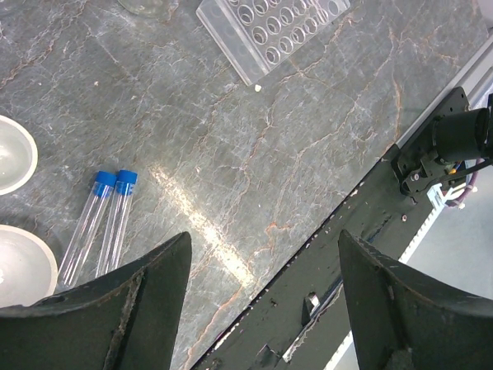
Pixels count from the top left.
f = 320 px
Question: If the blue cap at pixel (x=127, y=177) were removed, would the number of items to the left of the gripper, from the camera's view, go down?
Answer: yes

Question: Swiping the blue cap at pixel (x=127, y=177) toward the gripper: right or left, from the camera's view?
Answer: right

